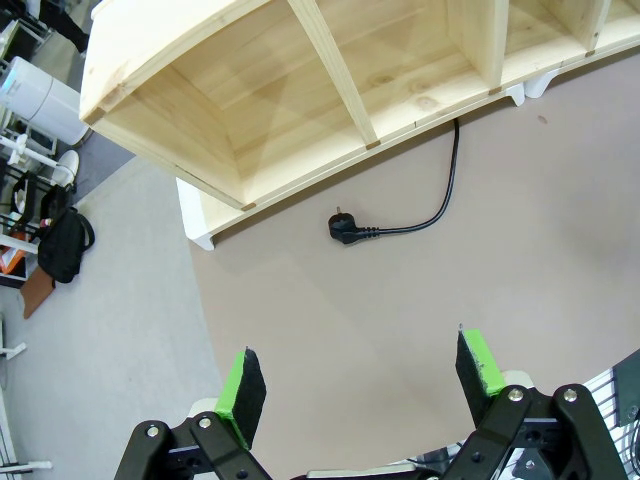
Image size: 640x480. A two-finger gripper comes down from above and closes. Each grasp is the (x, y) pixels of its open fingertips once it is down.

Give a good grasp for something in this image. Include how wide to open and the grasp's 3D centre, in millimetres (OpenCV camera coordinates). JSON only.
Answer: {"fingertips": [[369, 222], [370, 247]], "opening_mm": 34, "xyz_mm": [68, -14, 490]}

